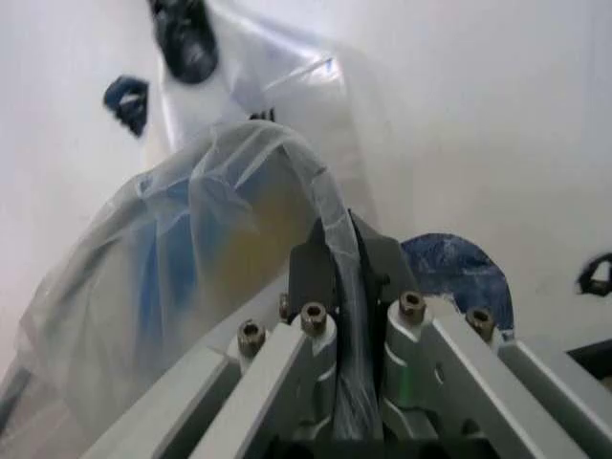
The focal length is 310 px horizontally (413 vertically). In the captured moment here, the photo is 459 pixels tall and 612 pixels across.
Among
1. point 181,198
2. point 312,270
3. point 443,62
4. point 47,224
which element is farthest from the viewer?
point 47,224

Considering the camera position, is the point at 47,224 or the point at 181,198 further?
the point at 47,224

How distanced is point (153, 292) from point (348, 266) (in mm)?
123

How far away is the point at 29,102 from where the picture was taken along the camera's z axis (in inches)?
15.22

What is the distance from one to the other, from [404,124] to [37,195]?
1.641ft

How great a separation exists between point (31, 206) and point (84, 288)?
38.8 centimetres

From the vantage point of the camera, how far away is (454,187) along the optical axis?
38.4cm

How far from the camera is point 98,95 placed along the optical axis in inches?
14.81

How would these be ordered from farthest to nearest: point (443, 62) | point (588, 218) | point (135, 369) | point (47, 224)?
point (47, 224)
point (588, 218)
point (443, 62)
point (135, 369)

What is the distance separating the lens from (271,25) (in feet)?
1.076

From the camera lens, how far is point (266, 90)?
341mm

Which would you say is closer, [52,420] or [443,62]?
[52,420]

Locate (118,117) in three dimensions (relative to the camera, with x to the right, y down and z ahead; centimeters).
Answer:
(-22.9, -10.6, 38.4)

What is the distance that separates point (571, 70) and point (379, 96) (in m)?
0.201

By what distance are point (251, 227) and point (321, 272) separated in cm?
6.7

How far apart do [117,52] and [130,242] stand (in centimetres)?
27.7

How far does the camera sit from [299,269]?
0.309 ft

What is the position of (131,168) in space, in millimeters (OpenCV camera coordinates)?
(-226, -62, 409)

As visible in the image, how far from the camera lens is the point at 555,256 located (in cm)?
40.8

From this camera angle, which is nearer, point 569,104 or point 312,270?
point 312,270

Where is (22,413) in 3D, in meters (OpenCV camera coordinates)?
(-0.153, 0.074, 0.168)

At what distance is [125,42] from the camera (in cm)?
35.2

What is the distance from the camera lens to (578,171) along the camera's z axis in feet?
1.200
